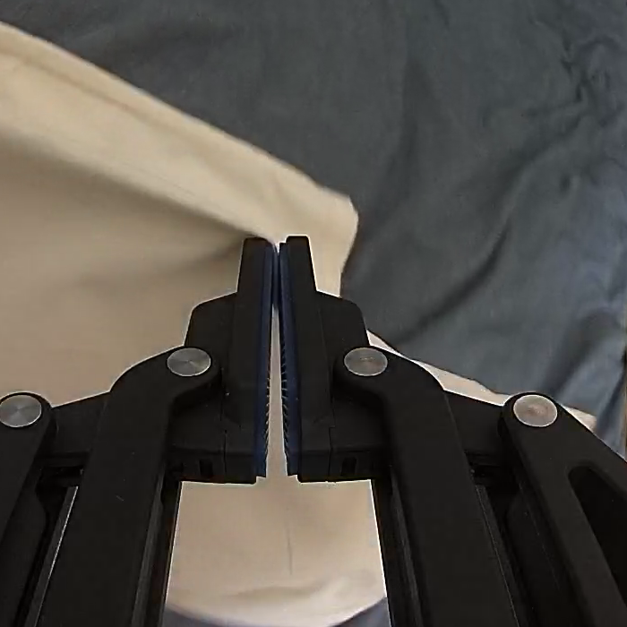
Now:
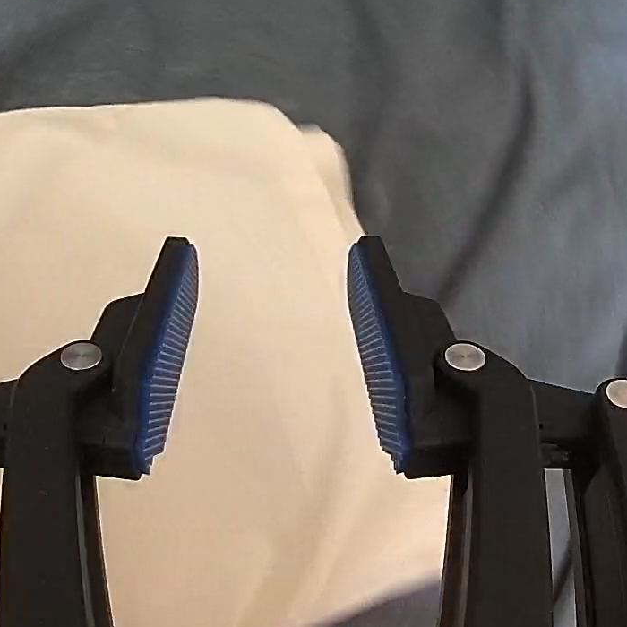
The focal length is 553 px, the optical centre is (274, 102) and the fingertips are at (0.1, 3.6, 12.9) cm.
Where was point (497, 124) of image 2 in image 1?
[467, 260]
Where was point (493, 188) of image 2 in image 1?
[442, 303]
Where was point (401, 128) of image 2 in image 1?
[400, 228]
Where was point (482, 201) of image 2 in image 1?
[431, 308]
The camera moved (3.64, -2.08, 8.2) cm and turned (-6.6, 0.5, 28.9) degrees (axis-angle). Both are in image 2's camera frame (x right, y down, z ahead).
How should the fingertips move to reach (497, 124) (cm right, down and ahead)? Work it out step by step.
Match in image 1: (467, 260)
Lens distortion: too large to triangulate
Depth by eye ≈ 30.6 cm
Right of the camera ≈ 13.1 cm
Down from the camera ≈ 1.3 cm
From the fingertips = (right, down, depth) - fingertips = (13.1, 1.3, 30.6) - (0.1, 3.6, 12.9) = (13.0, -2.3, 17.7) cm
Is that point where the fingertips would close? no
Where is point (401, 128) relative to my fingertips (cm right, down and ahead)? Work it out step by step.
Match in image 1: (400, 228)
Lens distortion: small
With the camera's turn undone = (400, 228) rotated by (6.6, -0.5, -28.9) degrees = (423, 91)
Disparity in y = 91 - 128 = -37 px
Pixels from centre = 91 - 102 = -11 px
Depth = (focal length * move down - pixels from centre * move ahead) / disparity = (553 * (-2.08) - (-11) * 8.2) / (-37) = (-1150.24 - (-90.2)) / (-37) = -1060.04 / (-37) = 28.6 cm
Right of the camera = (x - centre x) * depth / focal length = (401 - 274) * 28.6 / 553 = 6.6 cm
Down from the camera = (y - centre y) * depth / focal length = (128 - 102) * 28.6 / 553 = 1.3 cm
From the fingertips = (right, down, depth) - fingertips = (6.6, 1.3, 28.6) - (0.1, 3.6, 12.9) = (6.5, -2.3, 15.7) cm
Is that point where the fingertips would close? no
